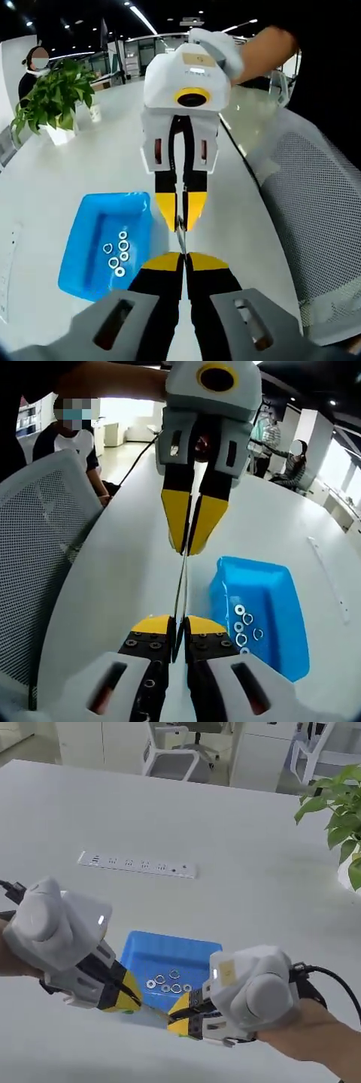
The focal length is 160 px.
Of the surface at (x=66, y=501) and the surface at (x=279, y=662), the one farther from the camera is the surface at (x=66, y=501).
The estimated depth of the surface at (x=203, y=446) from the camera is fourteen centimetres.
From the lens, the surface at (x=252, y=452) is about one hundred seventy-six centimetres away.
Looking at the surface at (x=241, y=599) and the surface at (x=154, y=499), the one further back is the surface at (x=154, y=499).
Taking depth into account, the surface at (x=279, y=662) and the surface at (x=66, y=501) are forty-two centimetres apart.
